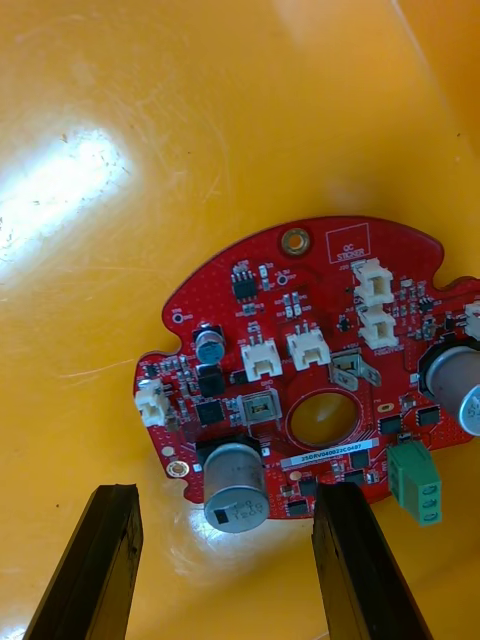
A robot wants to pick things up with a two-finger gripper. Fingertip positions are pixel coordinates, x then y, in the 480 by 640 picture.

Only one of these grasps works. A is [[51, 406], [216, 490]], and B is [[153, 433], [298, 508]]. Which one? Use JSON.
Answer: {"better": "B", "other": "finger_hits_object"}

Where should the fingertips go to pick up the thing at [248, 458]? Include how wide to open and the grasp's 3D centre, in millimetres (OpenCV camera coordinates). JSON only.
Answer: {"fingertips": [[161, 479], [303, 463]], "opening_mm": 38, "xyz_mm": [1, 43, 103]}

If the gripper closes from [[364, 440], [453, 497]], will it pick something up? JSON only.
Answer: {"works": true}

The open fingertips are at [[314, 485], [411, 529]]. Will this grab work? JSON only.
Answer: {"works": false, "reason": "slips"}

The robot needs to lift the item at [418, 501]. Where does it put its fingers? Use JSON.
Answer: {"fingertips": [[350, 480], [463, 465]]}

